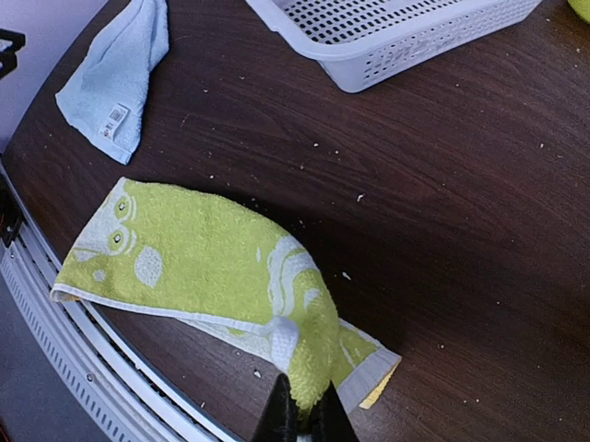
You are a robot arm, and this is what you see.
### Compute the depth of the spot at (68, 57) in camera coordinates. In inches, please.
roughly 18.8in

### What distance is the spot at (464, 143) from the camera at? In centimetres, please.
roughly 25.8cm

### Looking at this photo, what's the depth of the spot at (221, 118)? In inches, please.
roughly 12.7in

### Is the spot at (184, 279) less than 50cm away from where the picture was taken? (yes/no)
yes

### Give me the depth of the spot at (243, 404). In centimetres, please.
roughly 24.4cm

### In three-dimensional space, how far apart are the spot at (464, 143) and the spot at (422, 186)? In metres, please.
roughly 0.062m

